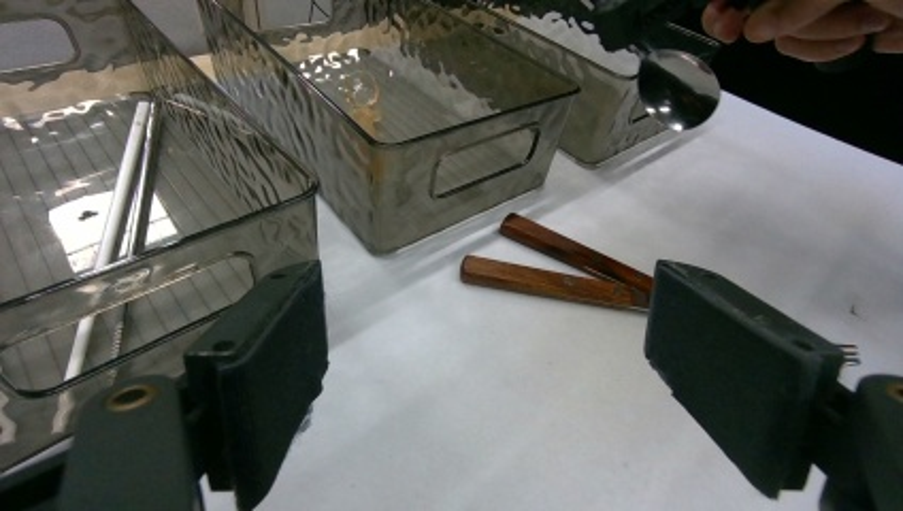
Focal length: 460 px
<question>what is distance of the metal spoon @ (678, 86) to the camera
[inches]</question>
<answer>roughly 9.5 in</answer>
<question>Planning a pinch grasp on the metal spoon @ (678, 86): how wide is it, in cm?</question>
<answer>roughly 3.8 cm</answer>
